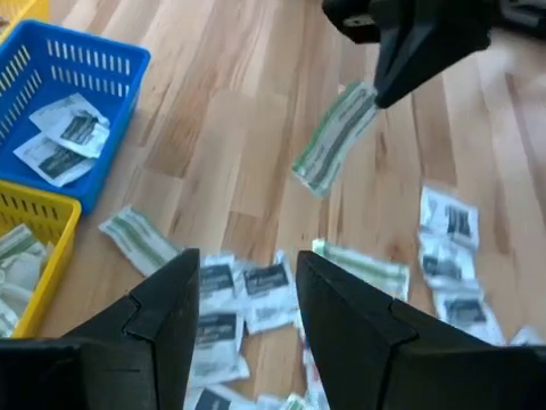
To get to the whitish packet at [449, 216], must the blue bin at [52, 62] move right or left in the picture?
Answer: Right
With respect to the picture, does the blue bin at [52, 62] head down or up to reach the whitish packet?
Answer: Down
With the gripper fingers opening to 26 mm, is the whitish packet too wide to fit between them?
Answer: Yep
